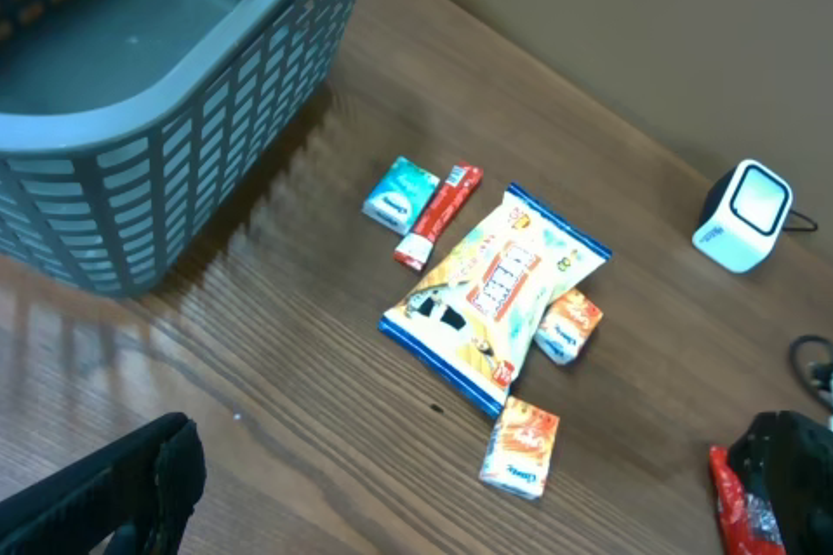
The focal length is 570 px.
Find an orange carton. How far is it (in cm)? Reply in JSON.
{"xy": [524, 435], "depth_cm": 50.0}
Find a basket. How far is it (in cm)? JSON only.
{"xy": [133, 44], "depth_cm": 54.7}
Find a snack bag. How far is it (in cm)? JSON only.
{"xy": [466, 319], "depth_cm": 53.8}
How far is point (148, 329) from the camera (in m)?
0.454
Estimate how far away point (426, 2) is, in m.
0.785
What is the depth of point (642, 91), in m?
0.793
